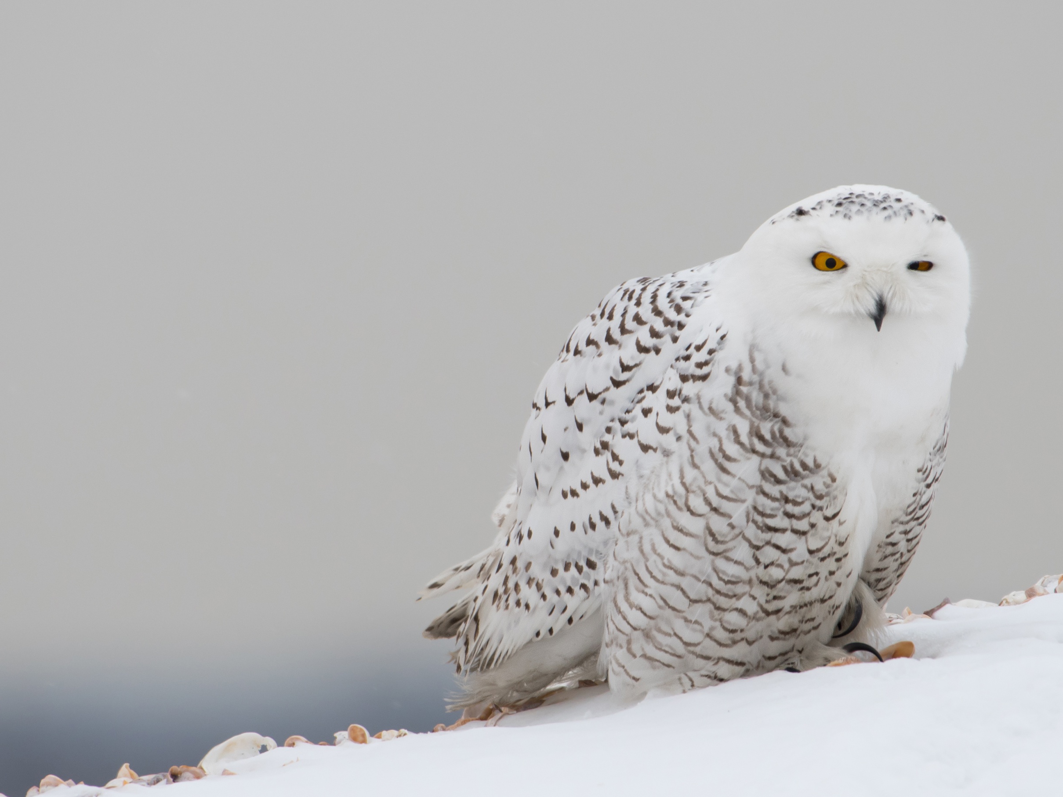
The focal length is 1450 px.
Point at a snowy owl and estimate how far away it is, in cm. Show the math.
Pixel: (725, 463)
Endpoints: (477, 706), (953, 230)
Size in the image = sqrt((953 - 477)**2 + (706 - 230)**2) = 673 px
True size ~ 49.0 cm
Depth = focal length * true size / size in the image = 1450 * 49.0 / 673 = 105.6 cm
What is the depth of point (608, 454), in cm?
110.9
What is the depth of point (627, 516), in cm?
108.9
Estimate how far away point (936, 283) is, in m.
1.001
